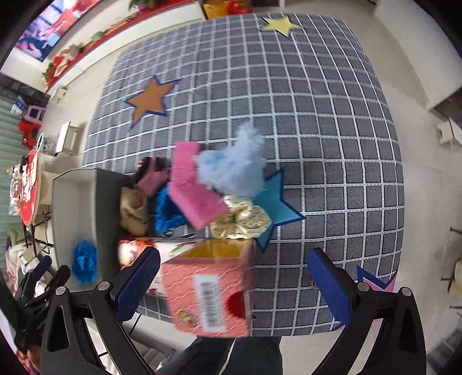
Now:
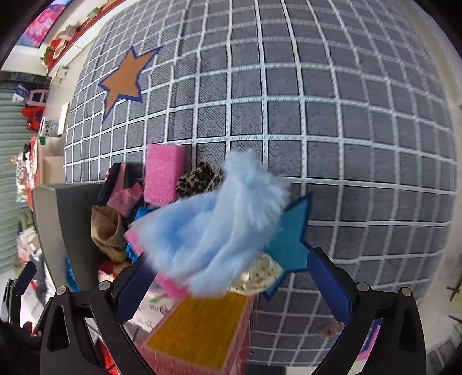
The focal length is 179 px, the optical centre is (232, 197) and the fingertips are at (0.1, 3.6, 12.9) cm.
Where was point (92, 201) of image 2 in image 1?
[122, 185]
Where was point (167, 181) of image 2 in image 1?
[190, 165]
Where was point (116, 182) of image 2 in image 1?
[147, 167]
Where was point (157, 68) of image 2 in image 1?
[178, 94]
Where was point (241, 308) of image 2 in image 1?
[240, 250]
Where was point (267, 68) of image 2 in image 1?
[253, 97]
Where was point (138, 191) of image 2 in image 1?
[165, 175]
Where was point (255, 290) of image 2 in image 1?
[251, 234]
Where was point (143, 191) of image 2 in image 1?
[169, 174]
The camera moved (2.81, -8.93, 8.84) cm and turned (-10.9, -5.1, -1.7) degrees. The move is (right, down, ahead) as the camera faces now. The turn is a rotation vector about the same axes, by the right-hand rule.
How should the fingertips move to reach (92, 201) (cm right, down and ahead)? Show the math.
Match in image 1: (122, 185)
Lens distortion: large, but it mostly cancels out here
Corrected for the turn = (122, 185) rotated by (10.9, 5.1, 1.7) degrees = (141, 148)
Shift in y = 148 − 201 = -53 px
Pixels from centre = 148 − 197 = -49 px
Depth = (focal length × move down − pixels from centre × move ahead) ÷ shift = (179 × (-8.93) − (-49) × 8.84) ÷ (-53) = (-1598.47 − (-433.16)) ÷ (-53) = -1165.31 ÷ (-53) = 22.0 cm
Right of the camera ≈ -22.5 cm
Down from the camera ≈ 0.7 cm
From the fingertips = (right, down, depth) − fingertips = (-22.5, 0.7, 22.0) − (0.1, 3.6, 12.9) = (-22.6, -2.9, 9.1) cm
If I closed now, would that point be between the fingertips? no
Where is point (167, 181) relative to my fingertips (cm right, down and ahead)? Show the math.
Match in image 1: (190, 165)
Lens distortion: small
Corrected for the turn = (190, 165) rotated by (10.9, 5.1, 1.7) degrees = (206, 128)
Shift in y = 128 − 181 = -53 px
Pixels from centre = 128 − 197 = -69 px
Depth = (focal length × move down − pixels from centre × move ahead) ÷ shift = (179 × (-8.93) − (-69) × 8.84) ÷ (-53) = (-1598.47 − (-609.96)) ÷ (-53) = -988.51 ÷ (-53) = 18.7 cm
Right of the camera ≈ -7.2 cm
Down from the camera ≈ -1.7 cm
From the fingertips = (right, down, depth) − fingertips = (-7.2, -1.7, 18.7) − (0.1, 3.6, 12.9) = (-7.3, -5.3, 5.8) cm
If I closed now, would that point be between the fingertips? no
